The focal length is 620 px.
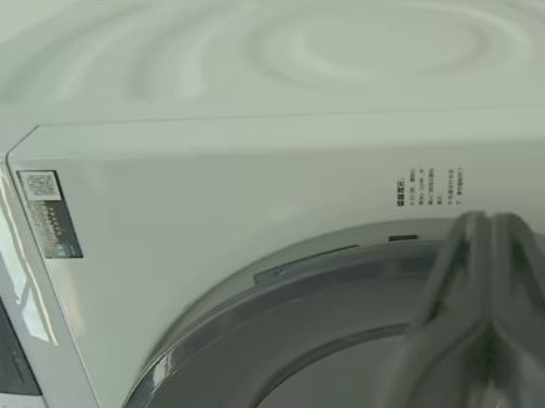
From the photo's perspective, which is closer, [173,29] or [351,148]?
[351,148]

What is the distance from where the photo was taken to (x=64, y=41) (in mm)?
616

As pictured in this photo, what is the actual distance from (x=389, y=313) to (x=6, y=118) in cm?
27.8

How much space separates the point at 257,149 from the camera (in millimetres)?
378

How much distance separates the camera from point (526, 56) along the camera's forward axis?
48.0 centimetres

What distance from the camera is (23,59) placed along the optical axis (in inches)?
22.74

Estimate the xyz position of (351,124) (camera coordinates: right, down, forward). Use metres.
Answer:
(0.048, -0.049, 0.386)

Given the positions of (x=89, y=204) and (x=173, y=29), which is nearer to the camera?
(x=89, y=204)

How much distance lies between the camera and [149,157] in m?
0.390

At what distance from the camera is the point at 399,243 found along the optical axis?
383mm

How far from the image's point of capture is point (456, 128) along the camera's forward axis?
37.1cm

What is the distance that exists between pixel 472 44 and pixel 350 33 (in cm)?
11.1

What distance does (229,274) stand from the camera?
427 millimetres

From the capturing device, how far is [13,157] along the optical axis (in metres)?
0.409

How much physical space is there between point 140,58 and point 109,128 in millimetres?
141

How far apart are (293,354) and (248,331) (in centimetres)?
4.3

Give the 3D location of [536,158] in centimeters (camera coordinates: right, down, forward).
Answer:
(16.1, -2.7, 35.7)

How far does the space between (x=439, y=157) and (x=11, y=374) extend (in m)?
0.348

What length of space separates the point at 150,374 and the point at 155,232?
88 millimetres

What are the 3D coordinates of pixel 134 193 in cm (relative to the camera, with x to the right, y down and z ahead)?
(-7.7, -0.7, 40.3)
